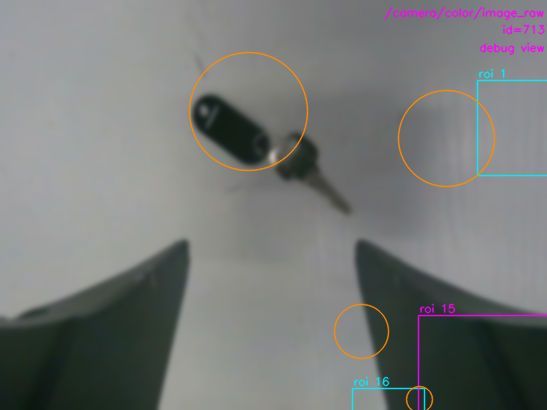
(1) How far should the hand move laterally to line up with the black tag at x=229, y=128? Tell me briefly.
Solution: Just about 23 mm to the left.
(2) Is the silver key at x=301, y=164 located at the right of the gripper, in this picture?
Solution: yes
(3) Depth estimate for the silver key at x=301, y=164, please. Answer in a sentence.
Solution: The camera is 177 mm from the silver key at x=301, y=164.
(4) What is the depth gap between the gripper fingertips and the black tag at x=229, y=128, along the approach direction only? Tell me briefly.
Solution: Still 68 mm.
